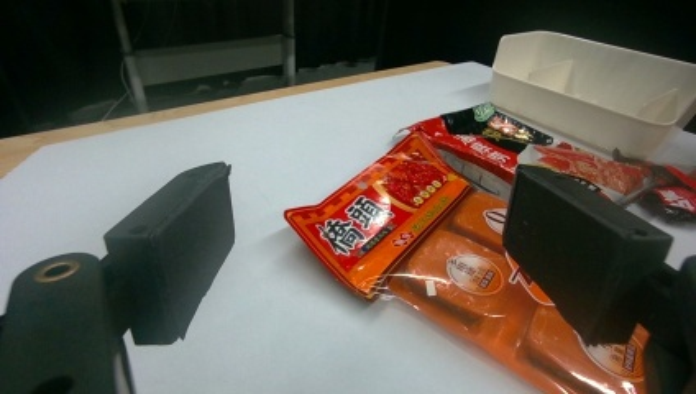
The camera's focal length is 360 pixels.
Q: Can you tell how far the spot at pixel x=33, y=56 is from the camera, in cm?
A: around 154.4 cm
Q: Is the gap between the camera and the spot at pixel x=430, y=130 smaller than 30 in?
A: yes
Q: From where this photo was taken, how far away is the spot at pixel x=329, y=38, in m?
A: around 2.524 m
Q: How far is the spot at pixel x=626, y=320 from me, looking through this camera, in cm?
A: around 7.2 cm
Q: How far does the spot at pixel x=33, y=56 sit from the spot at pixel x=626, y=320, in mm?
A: around 2148 mm
